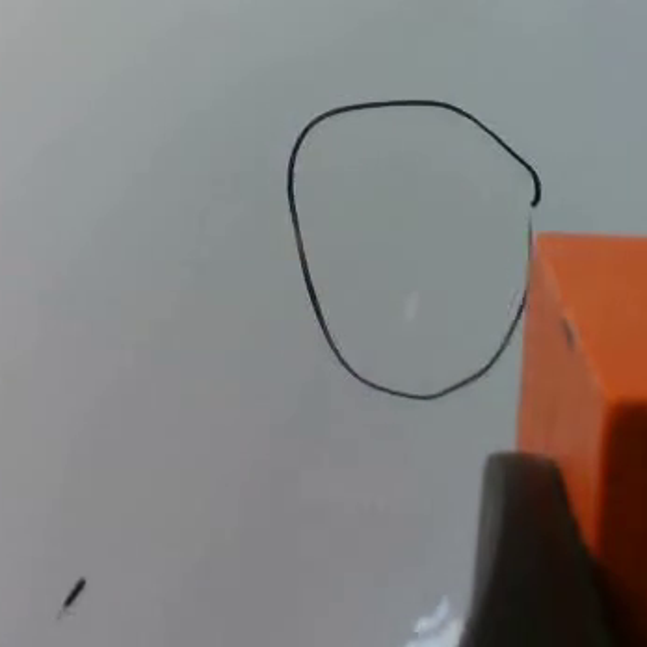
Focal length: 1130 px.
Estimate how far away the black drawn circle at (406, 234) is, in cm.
41.0
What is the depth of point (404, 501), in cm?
37.1
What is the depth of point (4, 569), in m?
0.355
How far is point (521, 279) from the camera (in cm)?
39.6
